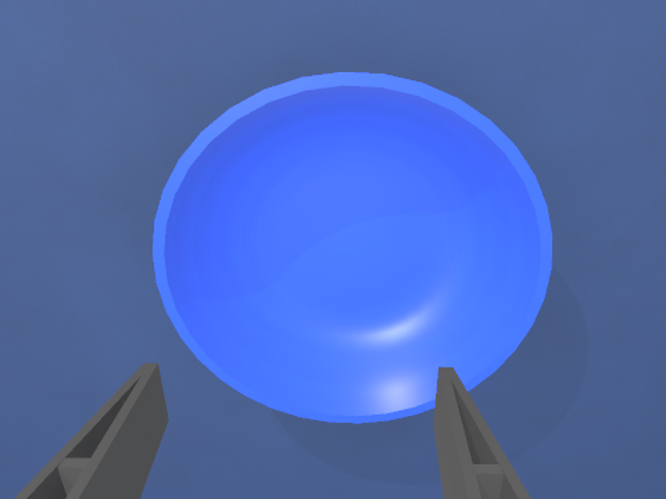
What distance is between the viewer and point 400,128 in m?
0.146

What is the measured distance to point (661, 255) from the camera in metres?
0.170

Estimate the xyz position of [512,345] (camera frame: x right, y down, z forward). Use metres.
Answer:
(0.051, 0.028, 0.159)

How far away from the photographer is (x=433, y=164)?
153mm

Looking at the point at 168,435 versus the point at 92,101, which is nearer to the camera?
the point at 92,101

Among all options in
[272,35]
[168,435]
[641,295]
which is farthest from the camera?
[168,435]

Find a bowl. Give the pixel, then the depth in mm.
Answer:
[351, 246], 168 mm

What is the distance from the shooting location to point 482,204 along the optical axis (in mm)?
154

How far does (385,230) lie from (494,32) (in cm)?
6.1

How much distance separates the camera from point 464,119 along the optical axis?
0.131 m

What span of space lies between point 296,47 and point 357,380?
10.1cm

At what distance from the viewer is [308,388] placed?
0.579 ft

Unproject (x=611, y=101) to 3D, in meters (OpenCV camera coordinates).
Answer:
(0.075, -0.040, 0.150)

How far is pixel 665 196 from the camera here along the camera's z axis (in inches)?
6.36

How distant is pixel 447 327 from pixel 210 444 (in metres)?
0.103

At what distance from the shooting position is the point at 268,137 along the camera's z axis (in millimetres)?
147

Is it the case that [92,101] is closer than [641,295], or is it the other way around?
[92,101]

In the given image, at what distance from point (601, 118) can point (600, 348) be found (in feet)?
0.260
